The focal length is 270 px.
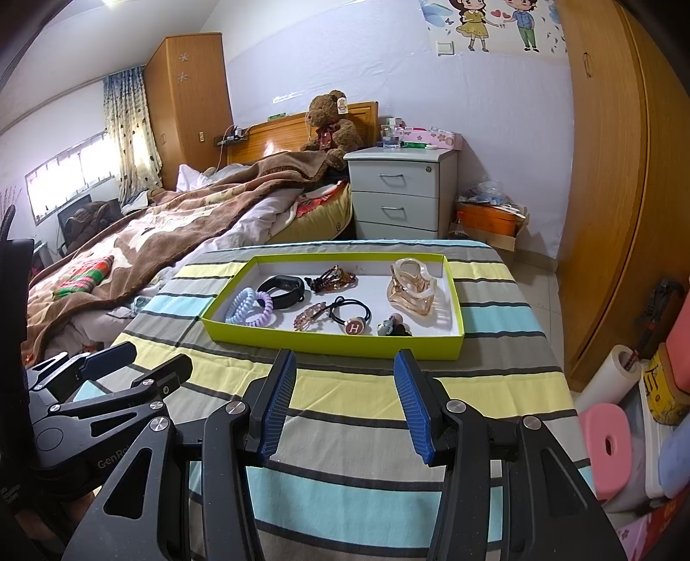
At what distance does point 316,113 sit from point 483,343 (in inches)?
50.05

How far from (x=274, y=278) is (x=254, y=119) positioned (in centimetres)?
204.5

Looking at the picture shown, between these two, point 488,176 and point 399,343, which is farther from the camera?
point 488,176

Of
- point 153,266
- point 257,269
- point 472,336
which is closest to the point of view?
point 472,336

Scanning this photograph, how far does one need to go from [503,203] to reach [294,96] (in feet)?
4.907

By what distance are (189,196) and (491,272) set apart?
1.577m

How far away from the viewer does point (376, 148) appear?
110.3cm

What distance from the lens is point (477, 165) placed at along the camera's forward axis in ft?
3.647

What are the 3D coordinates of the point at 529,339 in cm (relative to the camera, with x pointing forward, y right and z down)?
(22.7, 19.7, 5.3)

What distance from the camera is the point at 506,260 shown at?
104.6cm

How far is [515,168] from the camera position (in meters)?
1.006

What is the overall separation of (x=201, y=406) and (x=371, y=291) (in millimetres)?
235

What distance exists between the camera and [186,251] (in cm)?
66.0

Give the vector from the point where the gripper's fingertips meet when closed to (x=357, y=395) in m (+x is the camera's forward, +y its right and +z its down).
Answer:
(0.084, 0.011, 0.053)

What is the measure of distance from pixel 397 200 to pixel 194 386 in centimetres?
96.9

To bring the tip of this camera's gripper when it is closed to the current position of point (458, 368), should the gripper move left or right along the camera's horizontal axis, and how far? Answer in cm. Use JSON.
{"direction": "right", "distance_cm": 10.4}

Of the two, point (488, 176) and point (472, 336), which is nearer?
point (472, 336)

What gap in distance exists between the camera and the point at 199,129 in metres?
1.673

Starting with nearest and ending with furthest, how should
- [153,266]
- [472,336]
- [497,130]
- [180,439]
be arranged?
1. [180,439]
2. [472,336]
3. [153,266]
4. [497,130]

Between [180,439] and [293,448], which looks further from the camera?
[293,448]

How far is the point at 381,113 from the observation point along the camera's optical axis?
124.0 cm

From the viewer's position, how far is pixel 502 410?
174 millimetres

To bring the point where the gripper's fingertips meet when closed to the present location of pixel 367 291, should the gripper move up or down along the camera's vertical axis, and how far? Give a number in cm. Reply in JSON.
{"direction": "up", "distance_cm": 3.5}

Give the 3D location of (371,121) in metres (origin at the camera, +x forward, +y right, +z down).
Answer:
(1.204, 0.150, -0.898)

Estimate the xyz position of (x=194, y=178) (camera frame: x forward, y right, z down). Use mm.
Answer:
(1669, -1139, -855)

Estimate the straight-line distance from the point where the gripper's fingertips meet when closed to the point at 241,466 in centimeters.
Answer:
8.0

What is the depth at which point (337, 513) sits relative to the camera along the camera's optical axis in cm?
13.1
